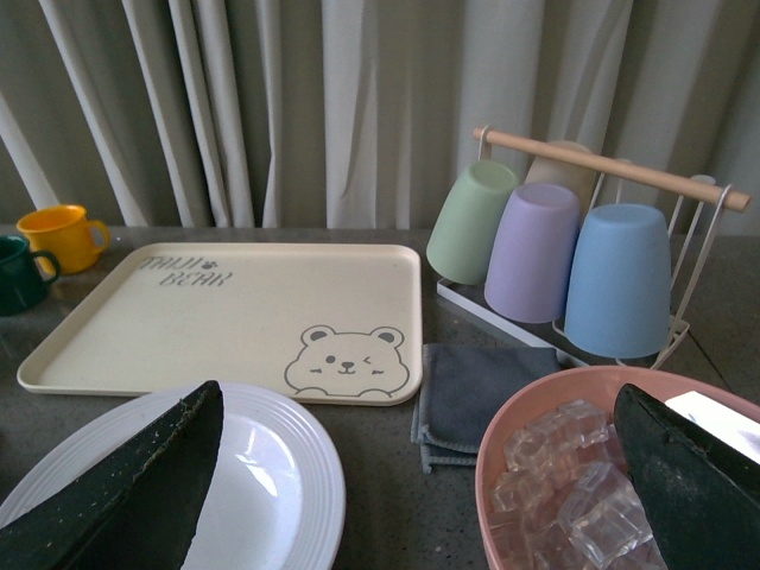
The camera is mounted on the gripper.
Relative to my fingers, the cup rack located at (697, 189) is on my right.
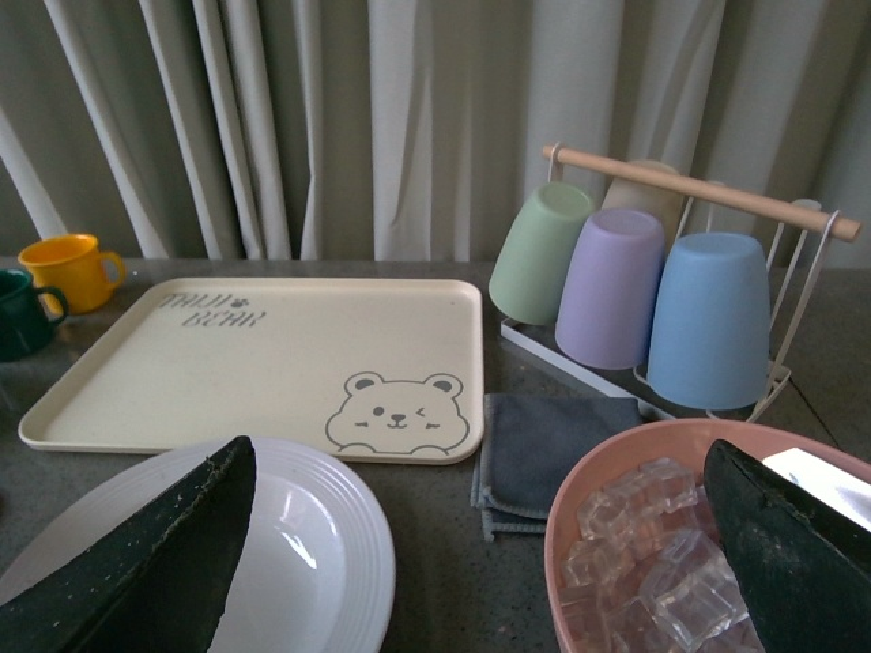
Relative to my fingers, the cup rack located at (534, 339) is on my right.
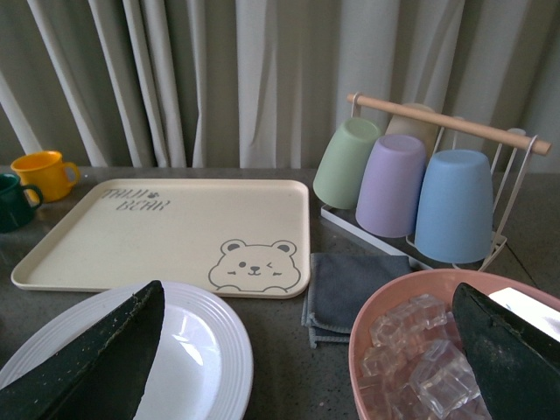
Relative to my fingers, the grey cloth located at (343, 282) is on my right.
